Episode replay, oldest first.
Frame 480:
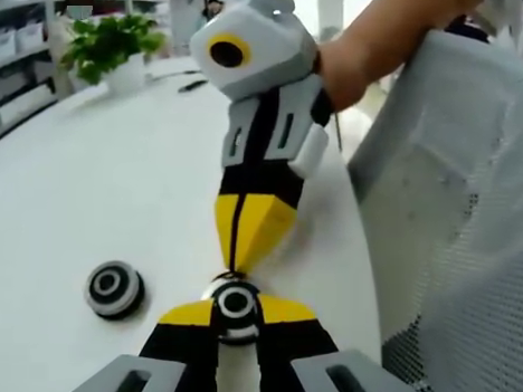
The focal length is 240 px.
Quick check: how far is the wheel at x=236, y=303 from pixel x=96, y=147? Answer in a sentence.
The direct distance between the wheel at x=236, y=303 and pixel x=96, y=147 works out to 355 millimeters.
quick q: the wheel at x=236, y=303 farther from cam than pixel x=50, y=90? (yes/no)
No.
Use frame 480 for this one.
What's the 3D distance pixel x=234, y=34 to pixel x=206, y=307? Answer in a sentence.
A straight line from pixel x=234, y=34 to pixel x=206, y=307 would be 143 millimeters long.
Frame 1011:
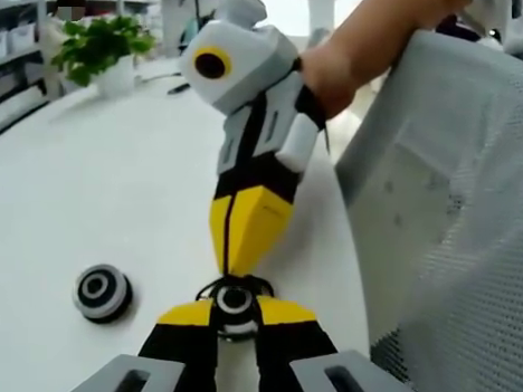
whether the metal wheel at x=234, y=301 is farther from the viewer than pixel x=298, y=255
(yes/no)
No.
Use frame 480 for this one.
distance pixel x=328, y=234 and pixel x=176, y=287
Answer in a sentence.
The Euclidean distance from pixel x=328, y=234 to pixel x=176, y=287 measures 123 millimeters.
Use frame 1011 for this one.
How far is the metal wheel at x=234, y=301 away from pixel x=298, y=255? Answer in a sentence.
The distance separating the metal wheel at x=234, y=301 and pixel x=298, y=255 is roughly 68 millimeters.
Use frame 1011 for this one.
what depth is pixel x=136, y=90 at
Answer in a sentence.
Pixel x=136, y=90 appears at a camera distance of 634 millimeters.
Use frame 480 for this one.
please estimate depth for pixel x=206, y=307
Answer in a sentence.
The camera depth at pixel x=206, y=307 is 95 millimeters.
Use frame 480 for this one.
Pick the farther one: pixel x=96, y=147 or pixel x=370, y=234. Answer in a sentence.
Out of pixel x=96, y=147 and pixel x=370, y=234, the one further from the camera is pixel x=96, y=147.
